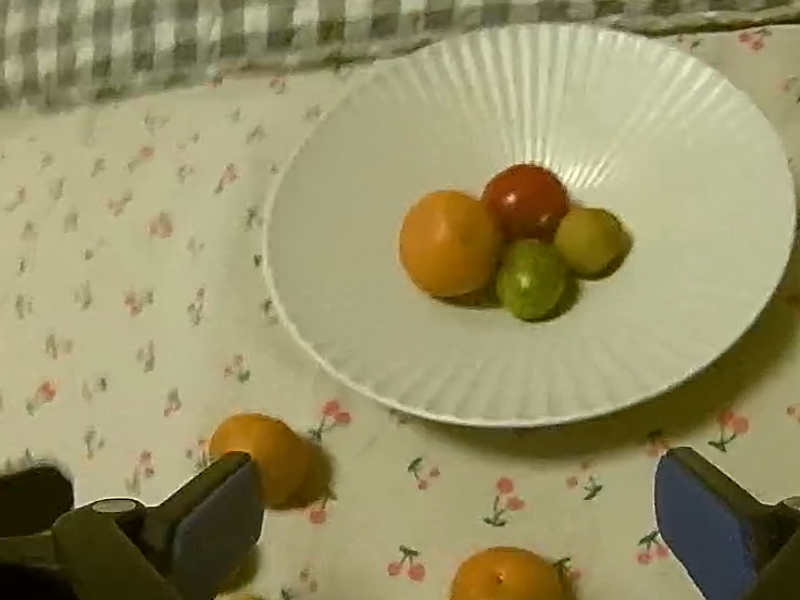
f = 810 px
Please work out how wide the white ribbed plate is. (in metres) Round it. 0.21 m
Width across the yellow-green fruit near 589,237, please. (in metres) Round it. 0.03 m
